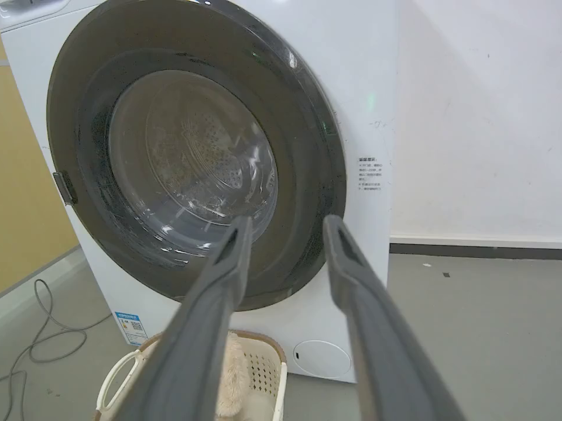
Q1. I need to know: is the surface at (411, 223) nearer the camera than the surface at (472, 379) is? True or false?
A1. False.

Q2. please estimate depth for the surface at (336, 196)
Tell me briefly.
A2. That's 360 mm.

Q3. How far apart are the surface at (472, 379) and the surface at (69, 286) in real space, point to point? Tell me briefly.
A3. About 1276 mm apart.

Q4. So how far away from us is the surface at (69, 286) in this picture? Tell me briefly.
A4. 1046 mm from the camera.

